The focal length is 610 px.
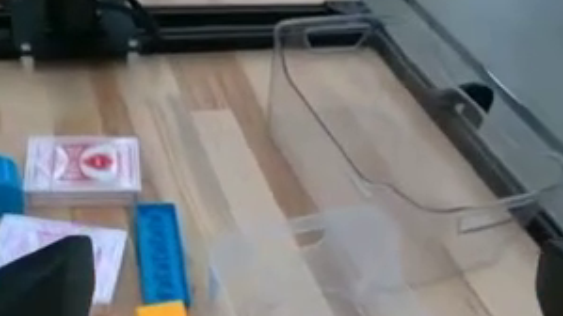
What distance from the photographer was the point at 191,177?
54.9 centimetres

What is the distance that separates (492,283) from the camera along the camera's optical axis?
529mm

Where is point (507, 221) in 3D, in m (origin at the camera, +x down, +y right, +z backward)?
(0.049, 0.176, -0.485)

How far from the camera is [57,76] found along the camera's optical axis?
617mm

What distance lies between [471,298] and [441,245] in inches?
2.68

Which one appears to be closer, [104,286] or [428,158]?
[104,286]

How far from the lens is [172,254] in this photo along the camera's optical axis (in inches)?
18.20

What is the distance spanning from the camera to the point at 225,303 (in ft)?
1.227

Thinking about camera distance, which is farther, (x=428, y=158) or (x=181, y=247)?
(x=428, y=158)

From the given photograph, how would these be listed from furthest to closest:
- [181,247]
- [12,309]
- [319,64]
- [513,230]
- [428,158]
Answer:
1. [319,64]
2. [428,158]
3. [513,230]
4. [181,247]
5. [12,309]

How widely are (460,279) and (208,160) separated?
24.5 cm

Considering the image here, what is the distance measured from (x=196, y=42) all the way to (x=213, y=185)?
22.2cm

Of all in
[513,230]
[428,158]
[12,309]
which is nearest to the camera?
[12,309]

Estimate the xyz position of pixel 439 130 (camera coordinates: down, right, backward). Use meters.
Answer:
(-0.030, 0.174, -0.685)

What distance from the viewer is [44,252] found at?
0.096 metres

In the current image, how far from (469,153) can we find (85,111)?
0.394 metres

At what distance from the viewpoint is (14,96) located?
0.580 m

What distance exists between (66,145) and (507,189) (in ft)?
1.368

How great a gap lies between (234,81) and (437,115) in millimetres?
230

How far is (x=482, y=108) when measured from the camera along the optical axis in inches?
27.56

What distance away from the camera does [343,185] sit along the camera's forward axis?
1.638 ft

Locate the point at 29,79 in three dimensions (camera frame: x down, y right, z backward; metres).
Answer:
(-0.078, -0.252, -0.604)

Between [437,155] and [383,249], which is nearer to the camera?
[383,249]
